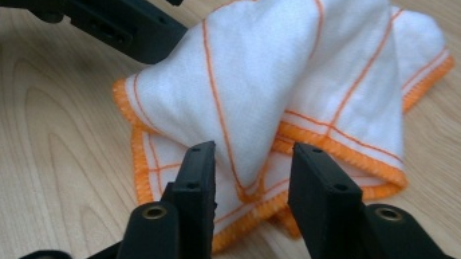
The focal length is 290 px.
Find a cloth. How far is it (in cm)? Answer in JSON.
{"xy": [303, 67], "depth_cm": 10.6}
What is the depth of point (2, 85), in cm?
17.0
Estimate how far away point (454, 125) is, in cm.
16.4
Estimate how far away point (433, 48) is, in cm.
16.3
